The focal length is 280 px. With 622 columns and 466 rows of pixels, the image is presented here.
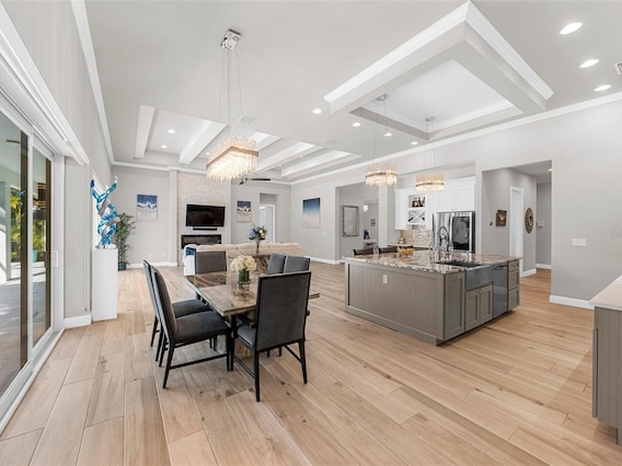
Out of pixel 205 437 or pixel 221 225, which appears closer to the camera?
pixel 205 437

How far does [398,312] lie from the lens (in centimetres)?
339

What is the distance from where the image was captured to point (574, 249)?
14.8 ft

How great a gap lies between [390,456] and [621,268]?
4725 mm

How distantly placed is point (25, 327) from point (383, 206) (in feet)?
24.0

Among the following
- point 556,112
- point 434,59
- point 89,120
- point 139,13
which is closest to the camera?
point 139,13

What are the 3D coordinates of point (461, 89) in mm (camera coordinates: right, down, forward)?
(2258, -2177, 4278)

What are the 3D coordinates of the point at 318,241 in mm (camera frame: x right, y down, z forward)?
(228, 298, 10163)

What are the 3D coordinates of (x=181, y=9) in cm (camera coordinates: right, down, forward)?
(-116, -199, 239)

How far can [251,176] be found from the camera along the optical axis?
9435 mm

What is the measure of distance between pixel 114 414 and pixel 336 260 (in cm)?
795

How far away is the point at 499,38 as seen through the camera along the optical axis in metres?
2.96

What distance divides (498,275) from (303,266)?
8.82 ft

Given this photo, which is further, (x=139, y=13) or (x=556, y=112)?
(x=556, y=112)

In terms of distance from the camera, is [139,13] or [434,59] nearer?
[139,13]

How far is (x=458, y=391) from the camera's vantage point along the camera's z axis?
222 cm

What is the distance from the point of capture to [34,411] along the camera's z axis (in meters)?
1.80

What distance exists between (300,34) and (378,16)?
74 cm

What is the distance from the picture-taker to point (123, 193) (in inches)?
315

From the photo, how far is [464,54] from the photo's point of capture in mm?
2770

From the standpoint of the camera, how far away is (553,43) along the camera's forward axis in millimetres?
3038

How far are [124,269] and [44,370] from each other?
239 inches

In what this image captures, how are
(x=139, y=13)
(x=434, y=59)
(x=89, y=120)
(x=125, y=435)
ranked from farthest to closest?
(x=89, y=120) > (x=434, y=59) > (x=139, y=13) > (x=125, y=435)
